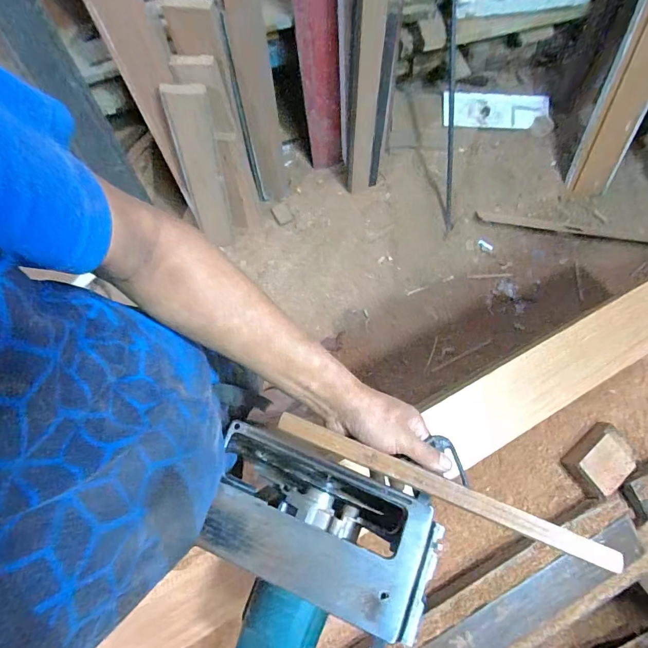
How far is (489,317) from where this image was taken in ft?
4.461

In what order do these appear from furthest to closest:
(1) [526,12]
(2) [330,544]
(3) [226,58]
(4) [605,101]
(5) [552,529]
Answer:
(4) [605,101] > (1) [526,12] > (3) [226,58] > (2) [330,544] > (5) [552,529]

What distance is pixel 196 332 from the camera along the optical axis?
1.219 feet

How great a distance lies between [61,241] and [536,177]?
1.572m

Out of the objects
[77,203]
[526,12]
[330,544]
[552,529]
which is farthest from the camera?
[526,12]

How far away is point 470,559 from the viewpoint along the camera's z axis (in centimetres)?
65.8

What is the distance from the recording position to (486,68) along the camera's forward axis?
1.367 metres

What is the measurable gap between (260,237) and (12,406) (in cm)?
128.6

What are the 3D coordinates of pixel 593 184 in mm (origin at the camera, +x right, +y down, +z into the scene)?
(951, -490, 1366)

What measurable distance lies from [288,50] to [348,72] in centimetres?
18.6

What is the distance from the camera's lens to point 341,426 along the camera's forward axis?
39.0 cm

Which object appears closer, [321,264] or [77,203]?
[77,203]

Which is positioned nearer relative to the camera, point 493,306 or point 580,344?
point 580,344

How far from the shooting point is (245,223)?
4.543 ft

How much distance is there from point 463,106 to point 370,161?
415mm

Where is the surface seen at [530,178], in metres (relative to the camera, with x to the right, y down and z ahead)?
(0.750, -0.528, 1.408)

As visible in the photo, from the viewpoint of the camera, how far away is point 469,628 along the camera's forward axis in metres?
0.599

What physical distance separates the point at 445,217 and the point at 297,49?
2.368 feet

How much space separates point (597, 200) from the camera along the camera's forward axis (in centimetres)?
136.4

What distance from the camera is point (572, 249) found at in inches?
53.39

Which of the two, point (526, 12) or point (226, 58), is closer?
point (226, 58)

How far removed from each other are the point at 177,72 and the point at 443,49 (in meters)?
0.760

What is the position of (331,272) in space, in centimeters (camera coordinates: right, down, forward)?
(2.9, -18.6, 141.0)
